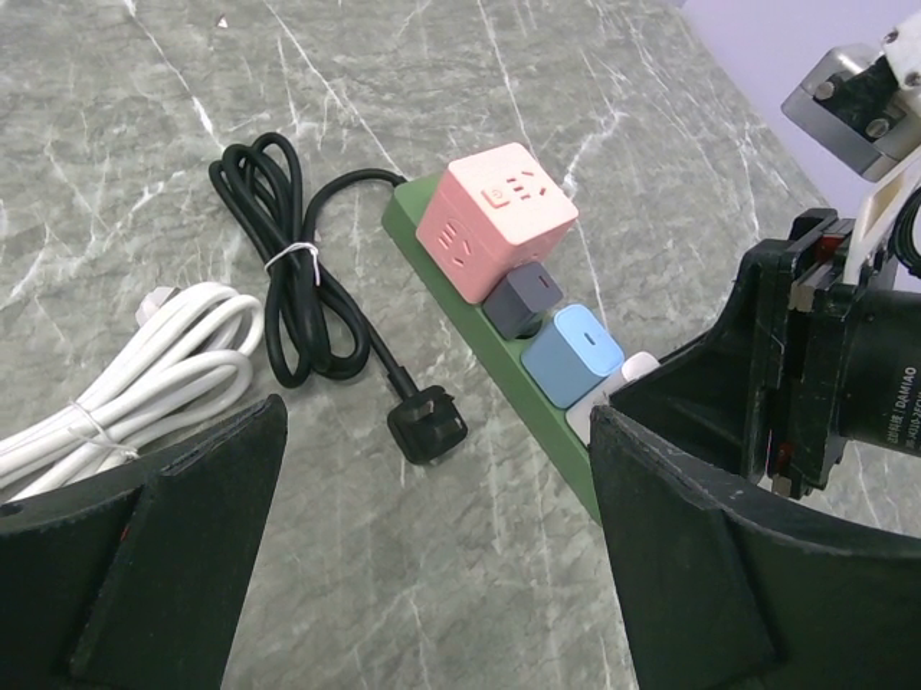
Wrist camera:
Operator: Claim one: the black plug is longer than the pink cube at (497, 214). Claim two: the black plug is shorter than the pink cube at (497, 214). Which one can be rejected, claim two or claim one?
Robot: claim one
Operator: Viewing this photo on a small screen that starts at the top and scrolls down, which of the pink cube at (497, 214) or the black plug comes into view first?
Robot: the pink cube
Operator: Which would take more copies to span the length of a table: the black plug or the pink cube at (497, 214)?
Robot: the black plug
